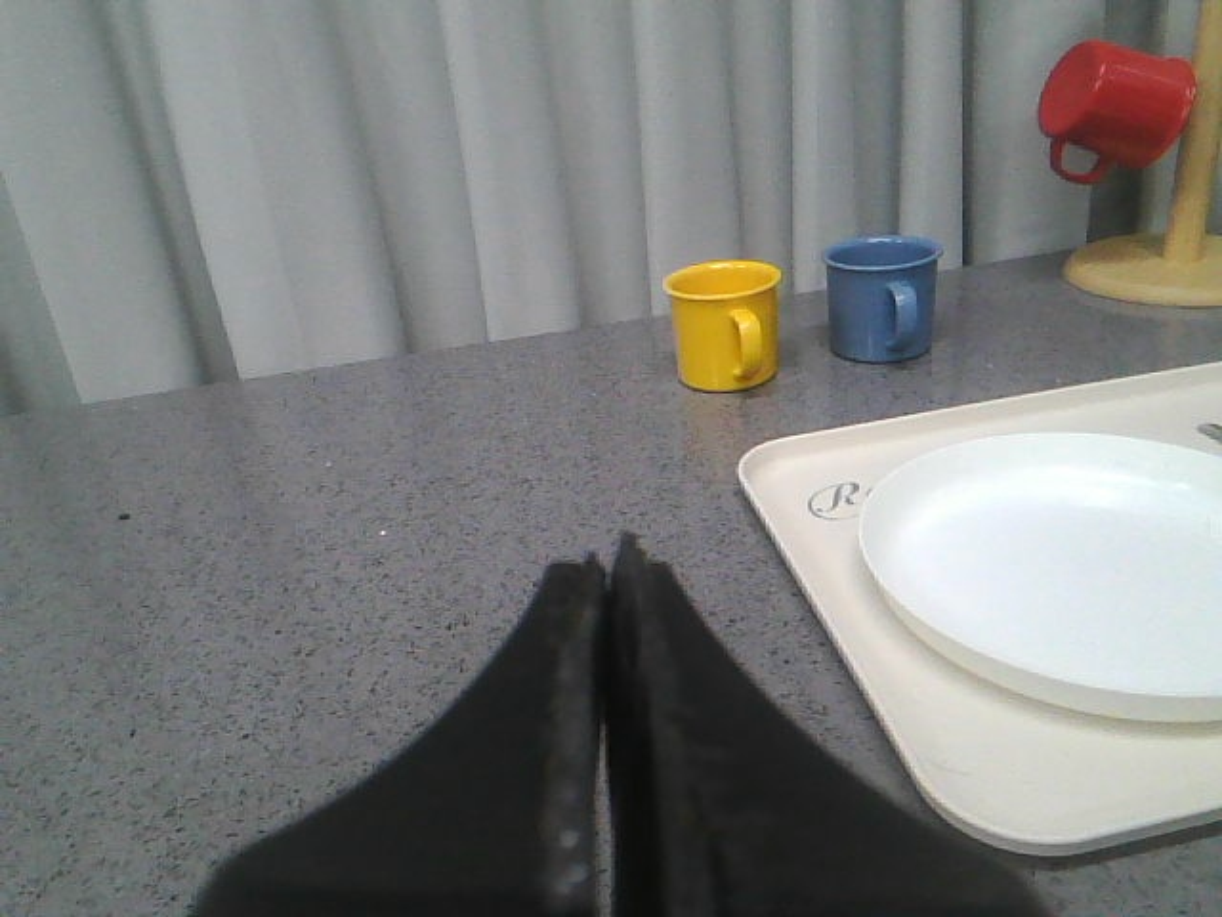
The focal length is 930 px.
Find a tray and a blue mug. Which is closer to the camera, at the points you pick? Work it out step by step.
Tray: pixel (1028, 774), depth ≈ 30.6 cm
Blue mug: pixel (881, 276), depth ≈ 60.6 cm
Compare the depths: 30.6 < 60.6
Answer: tray
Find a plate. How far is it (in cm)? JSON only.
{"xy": [1051, 558], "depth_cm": 40.8}
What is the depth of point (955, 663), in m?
0.35
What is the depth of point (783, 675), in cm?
36.3
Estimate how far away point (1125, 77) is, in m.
0.64
